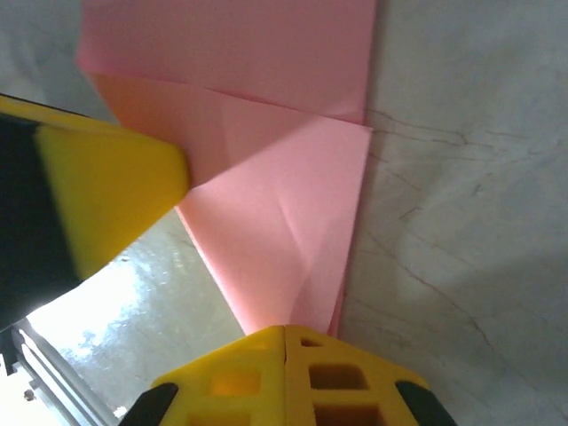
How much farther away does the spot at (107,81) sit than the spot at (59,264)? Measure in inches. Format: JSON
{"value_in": 1.6}

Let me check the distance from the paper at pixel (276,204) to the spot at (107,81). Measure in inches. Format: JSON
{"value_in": 2.9}

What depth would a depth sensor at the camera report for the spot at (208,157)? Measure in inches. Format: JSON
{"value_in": 3.9}

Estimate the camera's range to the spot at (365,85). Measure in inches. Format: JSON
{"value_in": 2.7}

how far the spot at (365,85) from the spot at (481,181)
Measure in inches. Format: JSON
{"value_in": 1.1}

